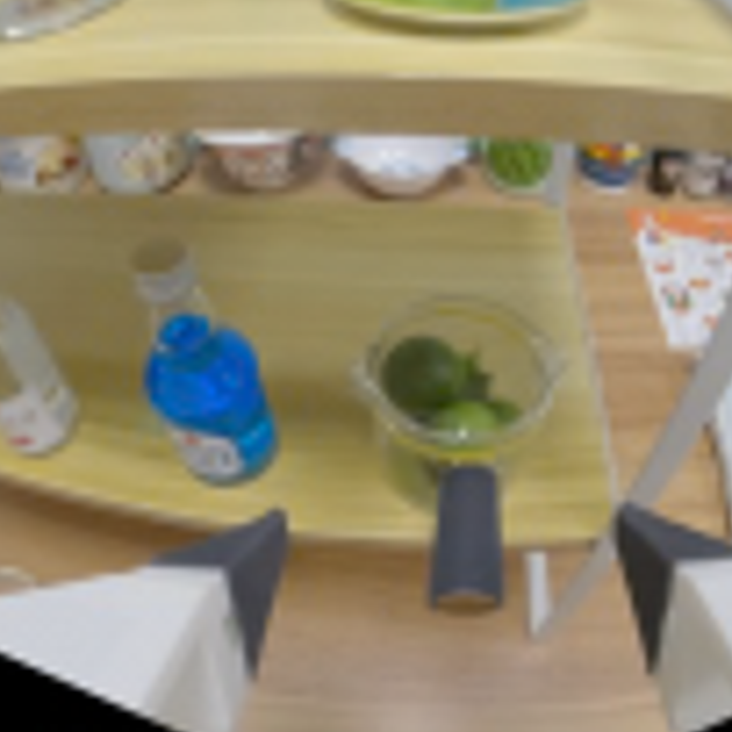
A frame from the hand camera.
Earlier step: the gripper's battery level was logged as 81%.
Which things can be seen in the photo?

Bottles including a blue one, a clear pot with a dark handle and green items in it, a row of bowls and cups, an orange and white printed sheet, and two gripper jaws.

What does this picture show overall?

A gripper's two jaws reach toward a pale wooden shelf holding bottles and a clear pot with green, fruit-like items inside.

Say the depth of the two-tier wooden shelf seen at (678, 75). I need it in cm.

Roughly 8.6 cm.

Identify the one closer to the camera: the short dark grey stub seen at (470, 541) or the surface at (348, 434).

The short dark grey stub seen at (470, 541).

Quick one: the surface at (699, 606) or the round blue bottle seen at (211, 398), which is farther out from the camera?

The round blue bottle seen at (211, 398).

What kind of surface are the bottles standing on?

They are standing on a pale, yellowish wooden shelf.

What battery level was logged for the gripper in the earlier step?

The logged battery level was 81%.

